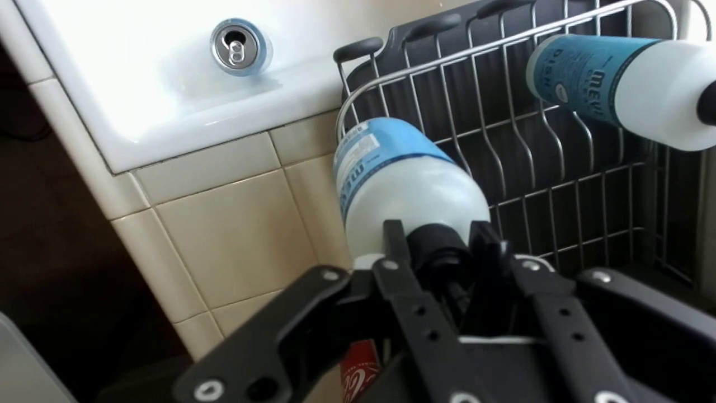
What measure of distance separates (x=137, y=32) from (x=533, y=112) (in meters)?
0.509

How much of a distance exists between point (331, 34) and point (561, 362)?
0.586m

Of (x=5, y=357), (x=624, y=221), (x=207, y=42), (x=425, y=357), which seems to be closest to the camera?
(x=425, y=357)

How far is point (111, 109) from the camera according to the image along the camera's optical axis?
420 mm

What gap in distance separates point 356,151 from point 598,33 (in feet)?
1.032

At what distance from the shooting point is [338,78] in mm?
430

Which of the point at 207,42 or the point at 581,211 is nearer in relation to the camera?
the point at 581,211

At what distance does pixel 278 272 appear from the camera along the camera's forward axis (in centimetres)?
51.4

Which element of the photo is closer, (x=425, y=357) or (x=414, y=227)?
(x=425, y=357)

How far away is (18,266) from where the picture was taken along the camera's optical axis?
1414 millimetres

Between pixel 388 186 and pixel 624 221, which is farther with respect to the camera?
pixel 624 221

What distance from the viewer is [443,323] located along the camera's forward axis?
0.093 metres

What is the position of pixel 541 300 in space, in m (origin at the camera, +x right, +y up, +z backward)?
(0.045, -0.024, -0.102)

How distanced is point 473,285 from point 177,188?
1.272 ft

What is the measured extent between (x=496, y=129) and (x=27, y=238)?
62.85 inches

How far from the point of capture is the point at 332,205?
19.13 inches

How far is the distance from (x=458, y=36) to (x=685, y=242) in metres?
0.331

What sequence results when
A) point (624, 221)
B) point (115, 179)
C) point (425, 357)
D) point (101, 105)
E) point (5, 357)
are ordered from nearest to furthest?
1. point (425, 357)
2. point (101, 105)
3. point (115, 179)
4. point (624, 221)
5. point (5, 357)

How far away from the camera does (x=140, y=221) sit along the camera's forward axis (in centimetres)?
46.5

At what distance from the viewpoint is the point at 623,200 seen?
47.0 cm

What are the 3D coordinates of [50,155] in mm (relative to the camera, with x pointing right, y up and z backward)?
(-974, 150, -1288)

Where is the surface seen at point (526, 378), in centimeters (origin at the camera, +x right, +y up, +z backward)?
(3.4, -3.6, -8.5)

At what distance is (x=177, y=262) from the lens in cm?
49.2
